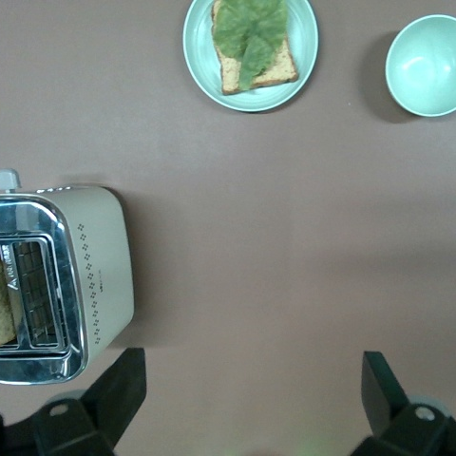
Where along the depth axis is the toaster, counting from the camera? Round it. Reply in plain English.

44 centimetres.

is the gripper right of the toaster

Yep.

